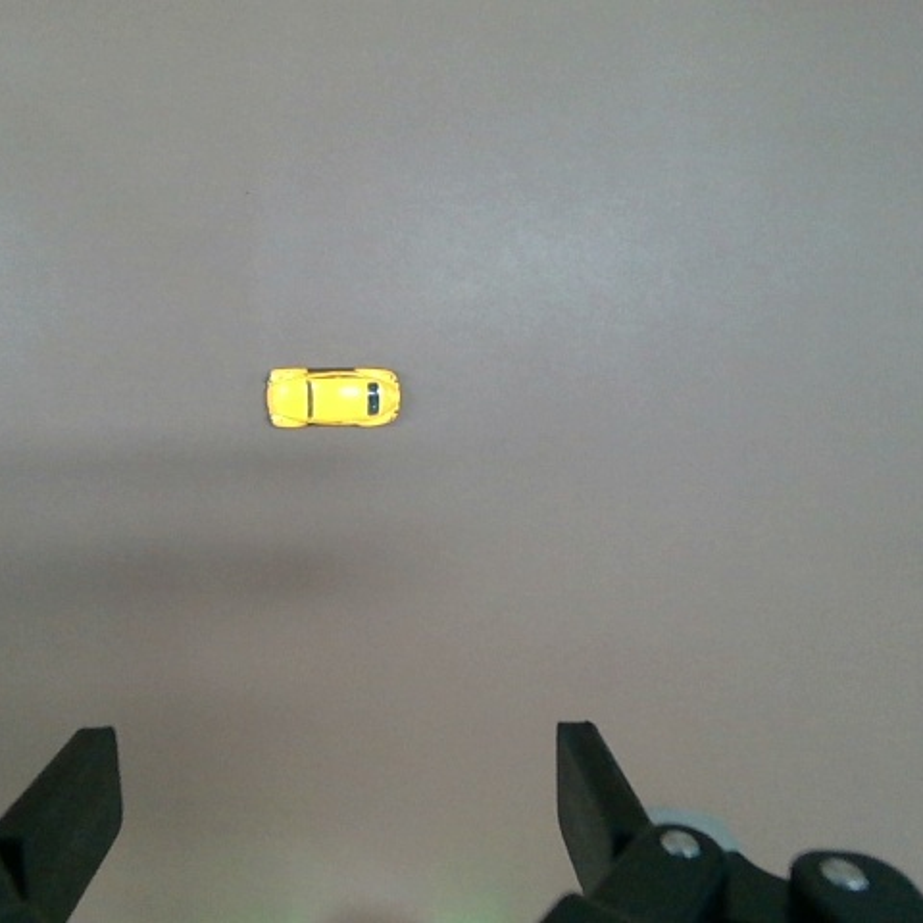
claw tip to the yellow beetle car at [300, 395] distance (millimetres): 423
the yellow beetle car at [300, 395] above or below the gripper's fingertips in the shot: above
